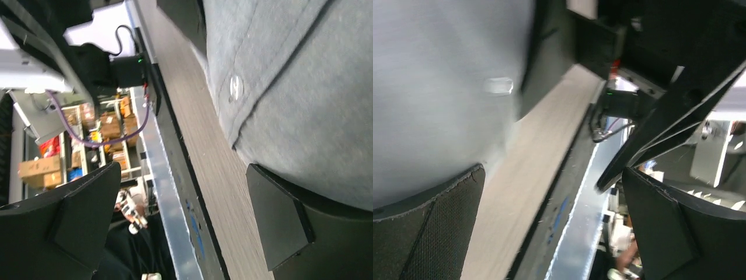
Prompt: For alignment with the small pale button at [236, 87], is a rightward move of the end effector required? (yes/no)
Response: Yes.

